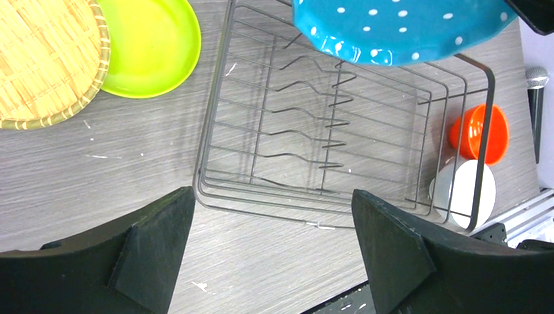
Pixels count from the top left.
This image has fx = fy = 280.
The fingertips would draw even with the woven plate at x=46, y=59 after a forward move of eighteen centimetres.
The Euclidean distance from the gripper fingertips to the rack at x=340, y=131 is thirty-two centimetres.
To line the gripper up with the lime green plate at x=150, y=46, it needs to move fifteen centimetres left.
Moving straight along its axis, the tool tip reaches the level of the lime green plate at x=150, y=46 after twenty-four centimetres.
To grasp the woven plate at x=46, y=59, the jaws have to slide left.
